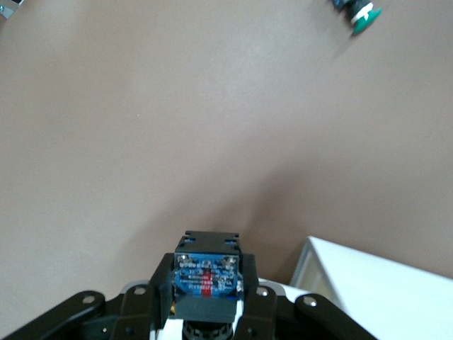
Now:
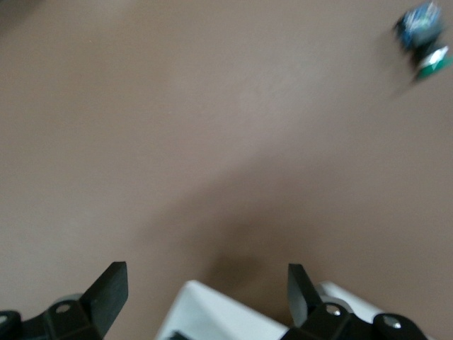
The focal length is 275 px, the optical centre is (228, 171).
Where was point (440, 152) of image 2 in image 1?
[389, 98]
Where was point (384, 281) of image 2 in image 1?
[362, 225]
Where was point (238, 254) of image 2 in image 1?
[228, 229]
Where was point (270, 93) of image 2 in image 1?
[223, 77]
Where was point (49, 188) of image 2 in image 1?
[49, 206]
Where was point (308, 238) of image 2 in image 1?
[287, 201]
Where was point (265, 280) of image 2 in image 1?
[257, 247]
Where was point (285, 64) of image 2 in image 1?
[231, 47]
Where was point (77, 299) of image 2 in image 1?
on the gripper
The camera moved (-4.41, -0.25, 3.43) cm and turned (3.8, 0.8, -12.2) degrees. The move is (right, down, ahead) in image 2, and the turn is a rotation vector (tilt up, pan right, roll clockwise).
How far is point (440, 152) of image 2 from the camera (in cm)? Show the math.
Same point in image 1: (389, 98)
Lens distortion: small
Without the rotation = (389, 98) rotated by (-3.8, -0.8, 12.2) degrees = (392, 152)
Parallax in x = 392 - 440 = -48 px
Pixels from centre = 392 - 228 = 164 px
Depth = (focal length * move right - pixels from centre * move ahead) / parallax = (275 * (-4.41) - 164 * 3.43) / (-48) = (-1212.75 - 562.52) / (-48) = -1775.27 / (-48) = 37.0 cm
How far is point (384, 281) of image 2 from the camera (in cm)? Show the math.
Same point in image 1: (362, 225)
Lens distortion: small
Without the rotation = (362, 225) rotated by (-3.8, -0.8, 12.2) degrees = (343, 271)
Parallax in x = 343 - 384 = -41 px
Pixels from centre = 343 - 228 = 115 px
Depth = (focal length * move right - pixels from centre * move ahead) / parallax = (275 * (-4.41) - 115 * 3.43) / (-41) = (-1212.75 - 394.45) / (-41) = -1607.2 / (-41) = 39.2 cm
